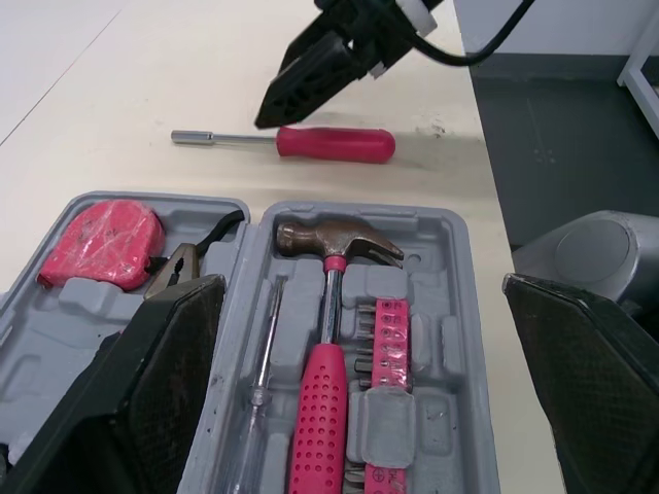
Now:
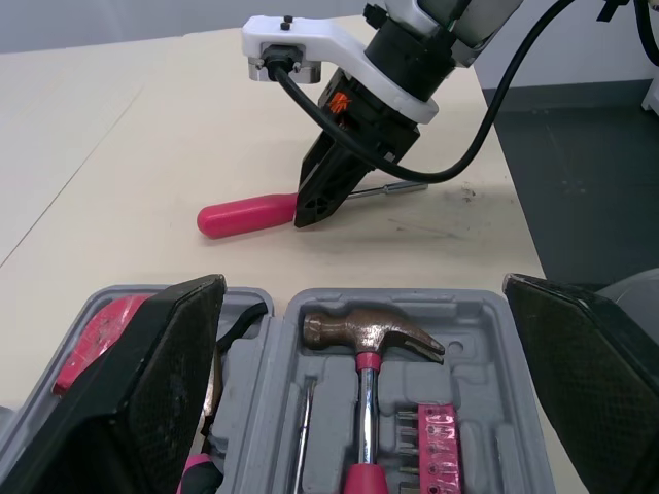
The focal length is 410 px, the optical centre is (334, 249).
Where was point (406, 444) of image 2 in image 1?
[363, 331]
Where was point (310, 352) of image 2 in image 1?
[282, 257]
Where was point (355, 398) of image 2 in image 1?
[321, 293]
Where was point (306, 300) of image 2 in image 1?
[281, 210]
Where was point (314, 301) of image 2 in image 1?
[288, 211]
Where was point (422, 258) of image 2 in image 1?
[391, 185]
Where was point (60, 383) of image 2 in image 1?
[44, 274]
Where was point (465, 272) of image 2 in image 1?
[429, 198]
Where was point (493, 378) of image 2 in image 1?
[444, 282]
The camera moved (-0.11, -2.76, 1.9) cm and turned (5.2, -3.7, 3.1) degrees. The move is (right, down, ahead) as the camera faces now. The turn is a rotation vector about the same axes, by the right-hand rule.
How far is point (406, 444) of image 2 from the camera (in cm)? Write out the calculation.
In image 1: (363, 331)
Lens distortion: small
Corrected for the turn = (363, 331) rotated by (-5.2, 3.7, -3.1) degrees = (396, 369)
Shift in y = 369 - 444 = -75 px
Pixels from centre = 369 - 249 = 120 px
Depth = (focal length · move down - pixels from centre · move ahead) / shift = (410 · (-2.76) - 120 · 1.9) / (-75) = (-1131.6 - 228) / (-75) = -1359.6 / (-75) = 18.1 cm
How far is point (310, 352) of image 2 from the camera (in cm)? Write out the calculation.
In image 1: (282, 257)
Lens distortion: small
Corrected for the turn = (282, 257) rotated by (-5.2, 3.7, -3.1) degrees = (310, 296)
Shift in y = 296 - 352 = -56 px
Pixels from centre = 296 - 249 = 47 px
Depth = (focal length · move down - pixels from centre · move ahead) / shift = (410 · (-2.76) - 47 · 1.9) / (-56) = (-1131.6 - 89.3) / (-56) = -1220.9 / (-56) = 21.8 cm
